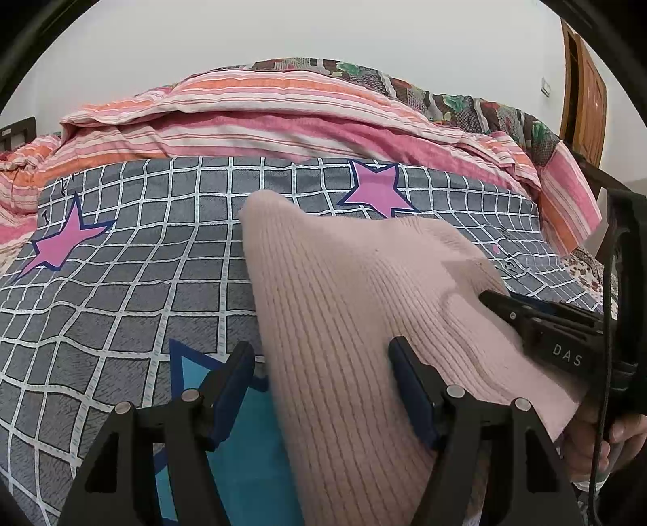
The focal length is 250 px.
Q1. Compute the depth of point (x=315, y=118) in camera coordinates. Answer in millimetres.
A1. 307 millimetres

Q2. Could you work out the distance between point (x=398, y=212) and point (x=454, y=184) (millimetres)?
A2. 133 millimetres

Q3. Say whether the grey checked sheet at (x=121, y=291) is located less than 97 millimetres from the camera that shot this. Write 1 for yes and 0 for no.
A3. 0

